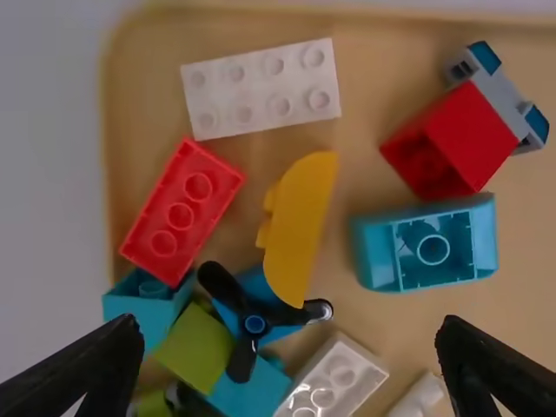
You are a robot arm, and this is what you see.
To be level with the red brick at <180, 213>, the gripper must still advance 7.3cm.
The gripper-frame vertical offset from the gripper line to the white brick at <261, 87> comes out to 5.7cm up.
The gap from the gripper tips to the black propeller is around 6.2cm.
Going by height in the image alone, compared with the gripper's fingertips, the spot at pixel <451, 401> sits lower.
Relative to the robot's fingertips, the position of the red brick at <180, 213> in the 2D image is higher.
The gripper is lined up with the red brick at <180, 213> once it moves 5.0cm left and 0.2cm up.
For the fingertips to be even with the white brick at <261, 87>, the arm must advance 8.5cm.
